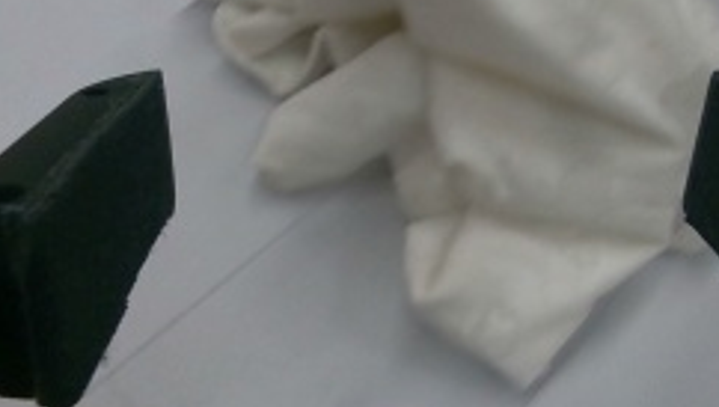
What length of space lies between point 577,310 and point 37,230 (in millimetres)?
157

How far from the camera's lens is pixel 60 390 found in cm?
7.6

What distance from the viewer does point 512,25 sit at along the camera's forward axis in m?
0.156

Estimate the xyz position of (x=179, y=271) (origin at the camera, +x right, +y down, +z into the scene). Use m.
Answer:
(-0.057, 0.021, 0.208)

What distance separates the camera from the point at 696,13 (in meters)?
0.171

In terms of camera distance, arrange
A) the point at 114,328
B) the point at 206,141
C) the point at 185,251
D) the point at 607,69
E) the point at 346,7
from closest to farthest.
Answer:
the point at 114,328, the point at 607,69, the point at 346,7, the point at 185,251, the point at 206,141

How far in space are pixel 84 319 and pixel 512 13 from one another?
4.71 inches

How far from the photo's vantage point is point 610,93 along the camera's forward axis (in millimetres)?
163

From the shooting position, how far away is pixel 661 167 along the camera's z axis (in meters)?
0.172

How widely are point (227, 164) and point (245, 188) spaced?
0.012m

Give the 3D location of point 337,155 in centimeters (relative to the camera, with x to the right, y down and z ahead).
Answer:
(-0.7, -1.6, 21.7)

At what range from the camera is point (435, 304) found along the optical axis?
0.191 m

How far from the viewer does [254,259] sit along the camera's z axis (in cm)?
21.1

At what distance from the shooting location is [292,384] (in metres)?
0.193

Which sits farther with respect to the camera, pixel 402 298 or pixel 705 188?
pixel 402 298

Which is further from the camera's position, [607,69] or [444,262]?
[444,262]

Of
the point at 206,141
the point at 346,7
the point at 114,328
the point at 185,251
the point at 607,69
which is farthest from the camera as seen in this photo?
the point at 206,141

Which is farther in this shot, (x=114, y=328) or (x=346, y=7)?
(x=346, y=7)

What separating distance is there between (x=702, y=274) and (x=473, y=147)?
0.101 meters

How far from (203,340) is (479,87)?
0.111 metres

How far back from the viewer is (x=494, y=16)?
0.156 m

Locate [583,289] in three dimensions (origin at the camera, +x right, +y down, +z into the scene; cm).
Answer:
(6.6, 2.5, 18.8)

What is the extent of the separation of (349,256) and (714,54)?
0.407ft
